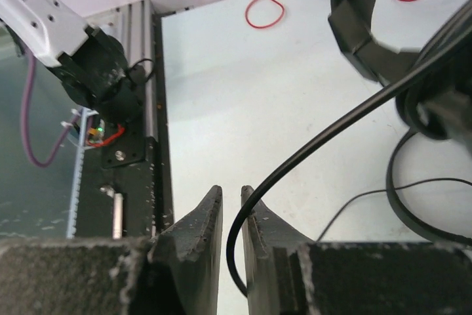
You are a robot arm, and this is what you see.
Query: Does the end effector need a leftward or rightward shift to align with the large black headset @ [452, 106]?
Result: Relative to the gripper, the large black headset @ [452, 106] is on the right.
